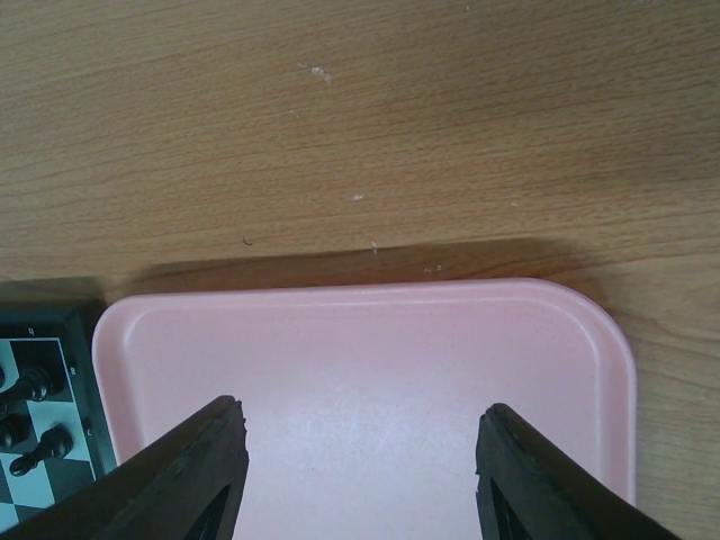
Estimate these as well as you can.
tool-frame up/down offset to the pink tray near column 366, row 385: down: 48 millimeters
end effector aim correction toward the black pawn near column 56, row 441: left: 151 millimeters and down: 97 millimeters
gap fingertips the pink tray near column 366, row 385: 84 millimeters
